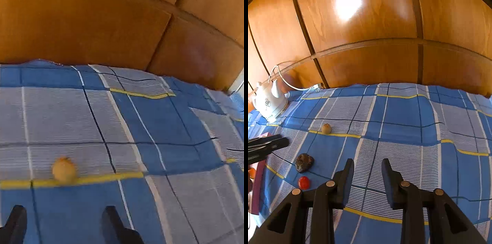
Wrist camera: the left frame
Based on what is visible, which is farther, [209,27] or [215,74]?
[215,74]

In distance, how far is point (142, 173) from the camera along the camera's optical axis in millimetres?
256

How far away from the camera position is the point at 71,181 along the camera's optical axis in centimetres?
20.5

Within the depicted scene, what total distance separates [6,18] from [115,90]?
215 mm

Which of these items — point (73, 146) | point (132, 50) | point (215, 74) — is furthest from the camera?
point (215, 74)

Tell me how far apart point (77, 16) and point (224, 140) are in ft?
1.20

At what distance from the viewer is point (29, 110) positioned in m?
0.25

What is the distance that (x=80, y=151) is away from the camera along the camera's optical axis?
238 mm

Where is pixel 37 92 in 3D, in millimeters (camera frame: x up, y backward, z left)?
(44, -279, 116)

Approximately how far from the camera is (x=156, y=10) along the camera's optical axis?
1.237ft

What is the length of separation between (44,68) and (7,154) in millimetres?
181

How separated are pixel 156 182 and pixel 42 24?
0.966 feet

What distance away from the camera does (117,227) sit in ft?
0.29

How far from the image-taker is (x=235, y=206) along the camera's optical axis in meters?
0.29

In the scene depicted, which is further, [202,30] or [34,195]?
[202,30]

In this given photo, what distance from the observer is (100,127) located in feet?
0.91

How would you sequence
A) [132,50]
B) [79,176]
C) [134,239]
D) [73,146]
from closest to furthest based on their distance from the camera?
[134,239] → [79,176] → [73,146] → [132,50]

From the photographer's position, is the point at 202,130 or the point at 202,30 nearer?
the point at 202,130

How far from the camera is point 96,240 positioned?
0.17 meters

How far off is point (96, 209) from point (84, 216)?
14 millimetres

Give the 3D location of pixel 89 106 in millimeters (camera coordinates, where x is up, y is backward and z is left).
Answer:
(23, -301, 45)

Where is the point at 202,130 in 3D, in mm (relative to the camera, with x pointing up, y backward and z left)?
(-11, -365, -147)

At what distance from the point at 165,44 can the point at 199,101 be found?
5.87 inches
